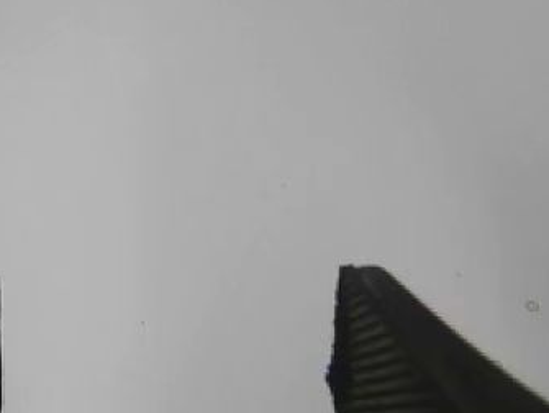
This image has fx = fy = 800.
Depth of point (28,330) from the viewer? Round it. About 12 inches.
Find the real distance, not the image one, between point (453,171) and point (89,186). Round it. About 7 inches.
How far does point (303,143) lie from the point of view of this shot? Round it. About 15 inches.
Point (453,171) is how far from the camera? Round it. About 15 inches.
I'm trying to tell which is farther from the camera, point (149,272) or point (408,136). Point (408,136).
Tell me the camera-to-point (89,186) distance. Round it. About 14 inches.
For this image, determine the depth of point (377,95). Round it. About 16 inches.
